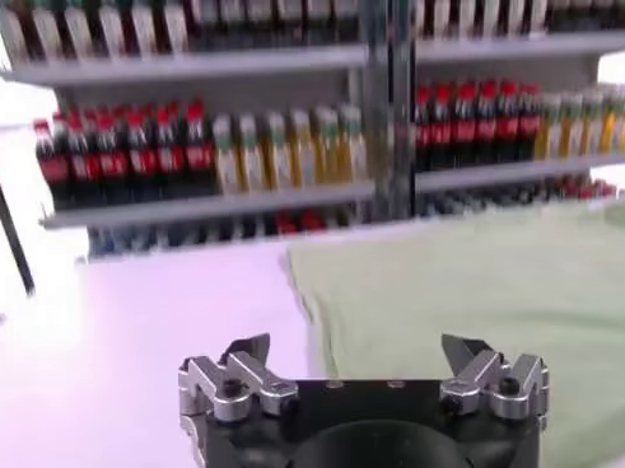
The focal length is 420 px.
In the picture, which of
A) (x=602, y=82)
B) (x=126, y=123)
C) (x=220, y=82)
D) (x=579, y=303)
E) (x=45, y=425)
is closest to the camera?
(x=45, y=425)

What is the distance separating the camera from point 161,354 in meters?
0.350

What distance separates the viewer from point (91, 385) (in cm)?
32.4

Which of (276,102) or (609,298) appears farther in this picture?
(276,102)

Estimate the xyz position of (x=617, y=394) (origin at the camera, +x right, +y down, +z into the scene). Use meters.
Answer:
(0.205, 0.108, 0.268)

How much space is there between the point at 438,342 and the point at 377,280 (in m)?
0.105

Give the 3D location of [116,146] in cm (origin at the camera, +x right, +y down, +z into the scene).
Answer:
(-39.2, -17.4, 85.7)

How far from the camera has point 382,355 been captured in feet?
1.073

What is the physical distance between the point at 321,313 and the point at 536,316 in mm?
188

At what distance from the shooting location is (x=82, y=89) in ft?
3.362

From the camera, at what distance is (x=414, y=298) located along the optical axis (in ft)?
1.283

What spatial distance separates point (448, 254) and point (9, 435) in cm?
40.9

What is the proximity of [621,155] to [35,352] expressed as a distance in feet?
4.189

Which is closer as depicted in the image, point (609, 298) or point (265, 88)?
point (609, 298)

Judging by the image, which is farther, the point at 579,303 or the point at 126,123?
the point at 126,123

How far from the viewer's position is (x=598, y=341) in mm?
317

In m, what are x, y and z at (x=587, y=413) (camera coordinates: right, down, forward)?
(0.176, 0.115, 0.257)

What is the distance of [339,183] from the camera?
94.4 cm

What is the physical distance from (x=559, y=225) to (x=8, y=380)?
0.578m

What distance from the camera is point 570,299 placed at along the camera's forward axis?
37.0 cm

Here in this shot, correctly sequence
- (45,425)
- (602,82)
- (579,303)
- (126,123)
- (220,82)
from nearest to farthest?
(45,425) < (579,303) < (126,123) < (220,82) < (602,82)

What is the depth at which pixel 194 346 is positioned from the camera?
0.354 meters

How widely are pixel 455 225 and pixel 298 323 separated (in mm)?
257
